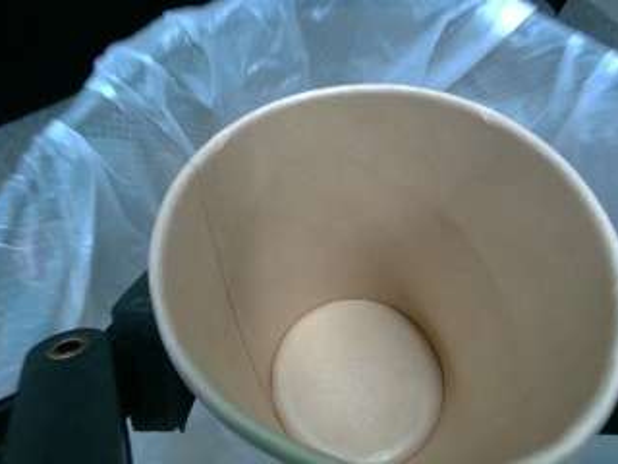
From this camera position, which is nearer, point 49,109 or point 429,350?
point 429,350

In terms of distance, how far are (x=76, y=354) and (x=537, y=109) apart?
16.7 centimetres

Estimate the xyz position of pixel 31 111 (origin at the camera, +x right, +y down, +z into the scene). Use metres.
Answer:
(-0.744, -0.325, 1.147)

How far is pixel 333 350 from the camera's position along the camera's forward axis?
160 millimetres

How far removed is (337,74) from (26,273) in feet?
0.460

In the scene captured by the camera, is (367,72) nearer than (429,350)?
No

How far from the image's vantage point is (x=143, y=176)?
0.177 metres

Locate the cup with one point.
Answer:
[393, 269]

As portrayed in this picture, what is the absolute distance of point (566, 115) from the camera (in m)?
0.150

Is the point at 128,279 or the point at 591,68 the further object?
the point at 128,279

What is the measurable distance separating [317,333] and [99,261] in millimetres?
86

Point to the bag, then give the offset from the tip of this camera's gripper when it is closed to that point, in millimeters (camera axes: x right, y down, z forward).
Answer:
[60, 194], offset (-98, -19, 35)

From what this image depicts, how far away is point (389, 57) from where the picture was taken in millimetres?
175

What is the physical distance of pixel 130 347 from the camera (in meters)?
0.072

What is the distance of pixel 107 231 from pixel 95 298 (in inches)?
1.04

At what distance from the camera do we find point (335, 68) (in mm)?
183

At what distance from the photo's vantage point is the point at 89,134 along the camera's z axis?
0.156m

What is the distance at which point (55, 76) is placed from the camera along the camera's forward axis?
42.22 inches

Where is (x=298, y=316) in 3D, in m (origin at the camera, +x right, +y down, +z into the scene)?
(-0.004, 0.033, 0.164)
